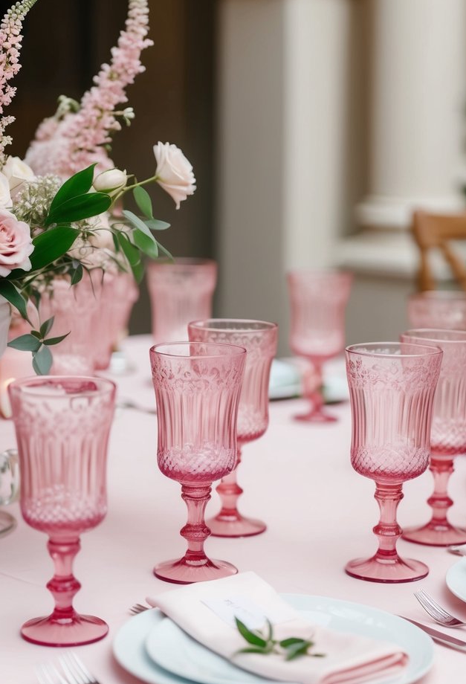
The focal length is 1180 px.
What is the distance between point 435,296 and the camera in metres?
1.97

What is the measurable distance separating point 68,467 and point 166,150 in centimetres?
49

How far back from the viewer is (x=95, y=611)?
43.5 inches

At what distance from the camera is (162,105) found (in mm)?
5930

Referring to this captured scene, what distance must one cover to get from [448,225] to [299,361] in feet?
3.44

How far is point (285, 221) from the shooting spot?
475cm

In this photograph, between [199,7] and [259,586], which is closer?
[259,586]

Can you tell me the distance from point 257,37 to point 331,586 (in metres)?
3.81

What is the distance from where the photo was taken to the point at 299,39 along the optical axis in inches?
182

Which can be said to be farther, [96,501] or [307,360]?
[307,360]

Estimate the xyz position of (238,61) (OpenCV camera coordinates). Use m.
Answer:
(0.02, -1.15, 4.80)

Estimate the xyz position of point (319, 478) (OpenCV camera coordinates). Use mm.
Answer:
(118, 185, 1598)

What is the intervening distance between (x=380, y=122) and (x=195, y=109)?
61.3 inches

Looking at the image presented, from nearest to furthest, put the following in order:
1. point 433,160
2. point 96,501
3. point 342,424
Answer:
point 96,501
point 342,424
point 433,160

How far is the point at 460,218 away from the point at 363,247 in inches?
60.9

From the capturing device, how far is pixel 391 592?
1.17 meters

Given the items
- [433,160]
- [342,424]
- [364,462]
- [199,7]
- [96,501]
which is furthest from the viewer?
[199,7]

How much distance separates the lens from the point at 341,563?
4.14 ft

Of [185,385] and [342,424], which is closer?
[185,385]

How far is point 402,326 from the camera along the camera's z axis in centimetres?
465

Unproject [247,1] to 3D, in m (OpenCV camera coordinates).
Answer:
(0.06, -1.36, 4.71)

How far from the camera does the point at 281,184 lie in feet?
15.6

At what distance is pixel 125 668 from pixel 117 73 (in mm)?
725
